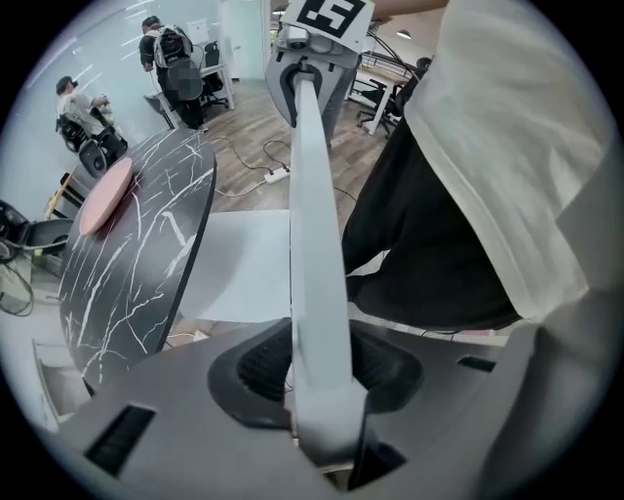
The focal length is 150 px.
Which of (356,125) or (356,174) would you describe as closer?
(356,174)

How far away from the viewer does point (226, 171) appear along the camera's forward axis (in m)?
1.115

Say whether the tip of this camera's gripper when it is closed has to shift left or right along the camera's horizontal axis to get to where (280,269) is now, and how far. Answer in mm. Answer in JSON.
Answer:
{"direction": "left", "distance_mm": 104}

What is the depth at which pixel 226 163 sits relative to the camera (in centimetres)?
115.1

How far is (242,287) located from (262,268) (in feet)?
0.271

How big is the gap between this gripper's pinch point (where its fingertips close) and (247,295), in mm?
349

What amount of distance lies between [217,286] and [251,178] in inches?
40.17

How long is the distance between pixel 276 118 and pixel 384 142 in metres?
1.384

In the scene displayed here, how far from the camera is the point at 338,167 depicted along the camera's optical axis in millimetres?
1230

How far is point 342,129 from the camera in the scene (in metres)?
1.489

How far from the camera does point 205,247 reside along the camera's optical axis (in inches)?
17.02

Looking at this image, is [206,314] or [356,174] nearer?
[206,314]

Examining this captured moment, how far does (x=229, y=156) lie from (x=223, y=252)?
1287 mm

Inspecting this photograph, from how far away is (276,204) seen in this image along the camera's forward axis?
1.029 meters

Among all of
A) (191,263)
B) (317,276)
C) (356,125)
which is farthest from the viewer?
(356,125)

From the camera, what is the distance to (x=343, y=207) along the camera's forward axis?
1091 millimetres

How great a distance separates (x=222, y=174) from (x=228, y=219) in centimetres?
95.5

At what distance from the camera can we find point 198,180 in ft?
0.720

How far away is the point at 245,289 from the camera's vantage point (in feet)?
1.290

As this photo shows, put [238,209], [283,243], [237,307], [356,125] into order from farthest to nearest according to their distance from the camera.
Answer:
[356,125]
[238,209]
[283,243]
[237,307]

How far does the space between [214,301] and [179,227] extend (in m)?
0.302

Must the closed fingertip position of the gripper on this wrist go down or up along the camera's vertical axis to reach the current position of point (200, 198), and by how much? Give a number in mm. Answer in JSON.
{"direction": "up", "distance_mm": 137}

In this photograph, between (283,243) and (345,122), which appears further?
(345,122)

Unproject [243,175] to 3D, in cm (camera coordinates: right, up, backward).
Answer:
(-59.3, 62.2, -110.7)

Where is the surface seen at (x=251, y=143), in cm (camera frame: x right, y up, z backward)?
(-64.2, 109.2, -126.8)

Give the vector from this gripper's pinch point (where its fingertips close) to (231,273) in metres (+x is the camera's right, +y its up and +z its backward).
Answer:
(-0.254, -0.023, -0.297)

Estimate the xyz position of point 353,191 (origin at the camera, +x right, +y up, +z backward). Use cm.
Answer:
(33.1, 46.6, -114.4)
